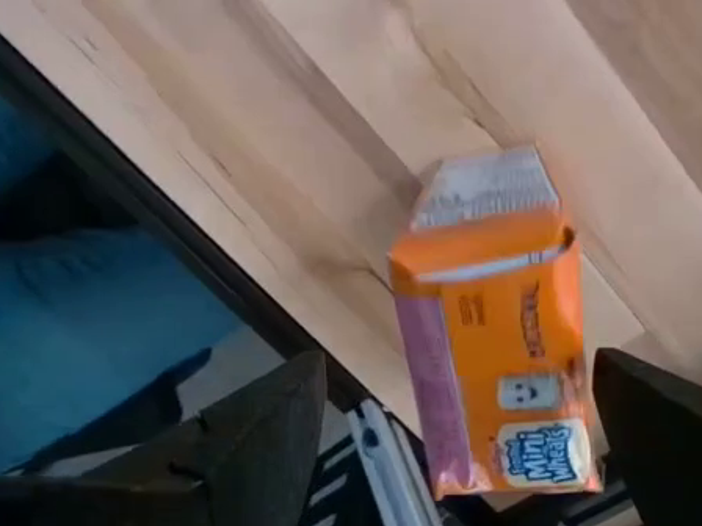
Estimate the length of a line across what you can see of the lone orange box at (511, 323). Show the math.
True size: about 4.0 cm
Edge pixels: (402, 333), (582, 317)
Apparent size = sqrt((582 - 402)^2 + (333 - 317)^2) = 181 px
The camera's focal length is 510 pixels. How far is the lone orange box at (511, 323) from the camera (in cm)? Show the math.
Depth = focal length * true size / apparent size = 510 * 4.0 / 181 = 11.3 cm
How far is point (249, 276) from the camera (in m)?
0.256
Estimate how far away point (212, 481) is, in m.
0.060
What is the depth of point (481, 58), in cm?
20.3
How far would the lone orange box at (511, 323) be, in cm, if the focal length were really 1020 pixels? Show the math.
Depth = focal length * true size / apparent size = 1020 * 4.0 / 181 = 22.5 cm
